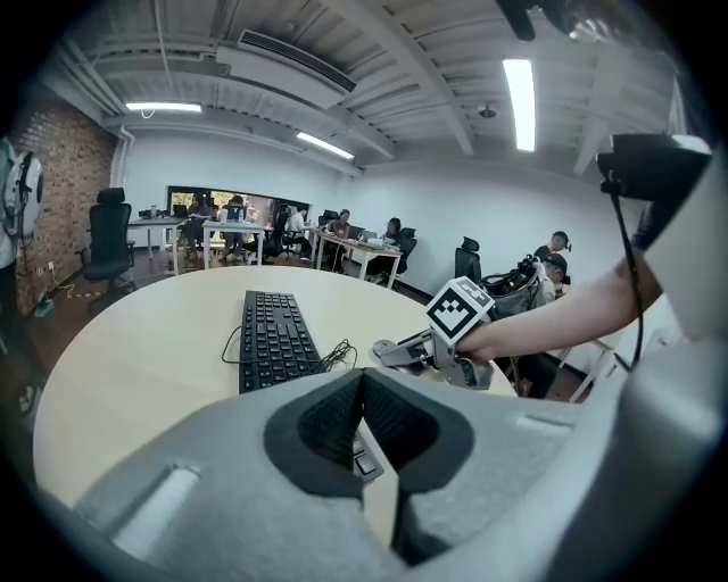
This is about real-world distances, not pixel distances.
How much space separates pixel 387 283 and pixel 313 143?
3.54 metres

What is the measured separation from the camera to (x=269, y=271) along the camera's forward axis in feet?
2.12

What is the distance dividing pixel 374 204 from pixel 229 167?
11.238 ft

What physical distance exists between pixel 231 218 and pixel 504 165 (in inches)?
169.91

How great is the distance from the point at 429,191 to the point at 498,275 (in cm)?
259.1

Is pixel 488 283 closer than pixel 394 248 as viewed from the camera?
Yes

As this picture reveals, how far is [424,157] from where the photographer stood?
277.5 centimetres

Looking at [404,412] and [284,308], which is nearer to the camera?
[404,412]

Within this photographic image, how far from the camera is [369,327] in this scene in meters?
0.43

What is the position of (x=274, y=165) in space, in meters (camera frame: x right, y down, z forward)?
(-2.079, -2.866, 3.301)

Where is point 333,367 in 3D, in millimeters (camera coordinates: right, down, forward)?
(-50, 140, 277)

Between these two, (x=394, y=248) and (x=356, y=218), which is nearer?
(x=394, y=248)

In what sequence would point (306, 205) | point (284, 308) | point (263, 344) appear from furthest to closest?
point (306, 205), point (284, 308), point (263, 344)

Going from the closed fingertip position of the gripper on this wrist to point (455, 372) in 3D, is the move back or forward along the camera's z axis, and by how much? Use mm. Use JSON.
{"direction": "forward", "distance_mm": 109}

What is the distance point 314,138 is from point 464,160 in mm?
2609

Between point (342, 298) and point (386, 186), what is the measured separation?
12.625ft

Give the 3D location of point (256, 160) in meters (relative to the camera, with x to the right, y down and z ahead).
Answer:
(-2.397, -2.841, 2.993)

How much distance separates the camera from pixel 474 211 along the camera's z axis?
2405mm

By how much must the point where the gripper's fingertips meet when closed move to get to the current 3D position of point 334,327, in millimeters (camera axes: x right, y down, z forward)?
(-74, 46, 290)

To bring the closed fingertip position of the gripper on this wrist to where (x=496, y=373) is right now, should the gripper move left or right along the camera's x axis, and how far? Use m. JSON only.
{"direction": "right", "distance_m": 0.320}

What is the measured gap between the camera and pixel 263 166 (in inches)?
124.06

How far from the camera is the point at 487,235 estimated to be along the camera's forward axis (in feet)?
7.64

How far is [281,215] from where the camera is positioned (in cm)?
229.6

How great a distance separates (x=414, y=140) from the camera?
2762 millimetres

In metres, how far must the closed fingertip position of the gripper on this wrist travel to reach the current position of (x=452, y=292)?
0.16

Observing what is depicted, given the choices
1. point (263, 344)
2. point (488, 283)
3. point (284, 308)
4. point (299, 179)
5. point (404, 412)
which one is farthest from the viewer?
point (299, 179)

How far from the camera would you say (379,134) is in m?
2.75
